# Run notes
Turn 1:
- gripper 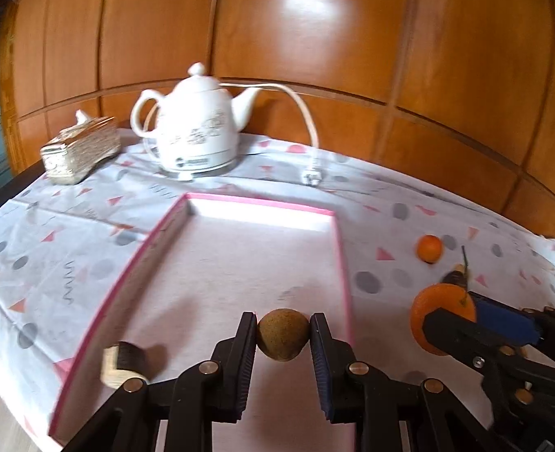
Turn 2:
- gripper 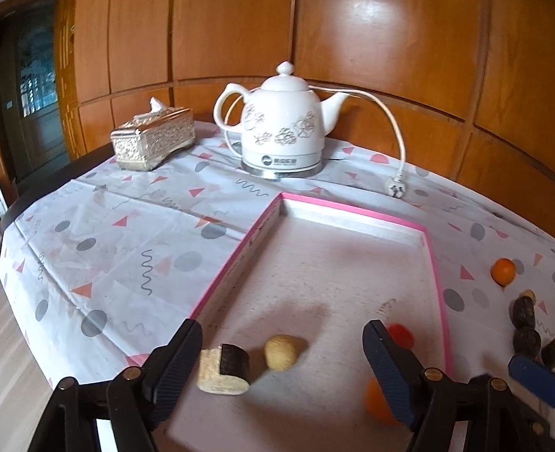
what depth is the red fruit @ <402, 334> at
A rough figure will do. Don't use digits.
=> sixteen centimetres
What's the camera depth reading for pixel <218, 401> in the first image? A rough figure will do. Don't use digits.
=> six centimetres
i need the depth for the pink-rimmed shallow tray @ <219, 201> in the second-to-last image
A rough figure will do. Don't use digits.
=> thirty-one centimetres
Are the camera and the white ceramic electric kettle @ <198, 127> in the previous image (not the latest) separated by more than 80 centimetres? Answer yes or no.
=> no
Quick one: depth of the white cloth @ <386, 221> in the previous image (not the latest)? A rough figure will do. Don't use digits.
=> thirty-six centimetres
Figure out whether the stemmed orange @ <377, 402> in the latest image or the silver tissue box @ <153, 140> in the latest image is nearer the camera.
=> the stemmed orange
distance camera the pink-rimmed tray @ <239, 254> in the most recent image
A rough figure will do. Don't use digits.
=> twenty-three centimetres
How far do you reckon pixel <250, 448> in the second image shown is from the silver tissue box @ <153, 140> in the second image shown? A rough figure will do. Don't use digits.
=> fifty-two centimetres
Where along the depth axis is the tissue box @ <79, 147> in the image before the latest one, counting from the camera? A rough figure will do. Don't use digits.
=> thirty-eight centimetres
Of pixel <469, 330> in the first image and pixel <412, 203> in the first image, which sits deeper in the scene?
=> pixel <412, 203> in the first image
